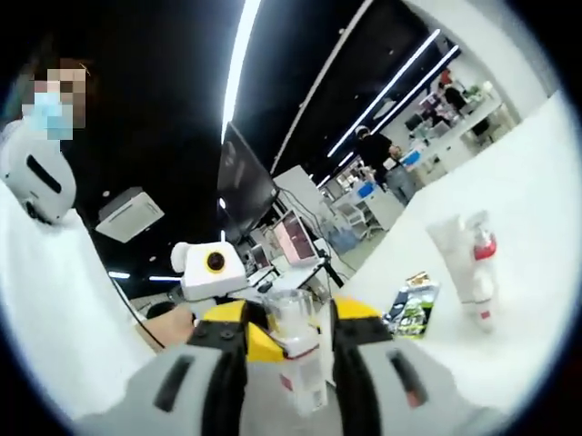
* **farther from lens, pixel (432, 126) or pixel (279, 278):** pixel (432, 126)
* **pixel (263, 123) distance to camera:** 9.3 feet
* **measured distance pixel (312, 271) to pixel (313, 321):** 2.0 feet
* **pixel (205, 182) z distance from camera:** 10.0 feet
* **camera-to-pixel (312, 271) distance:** 2.3 feet
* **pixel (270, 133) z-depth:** 10.6 feet
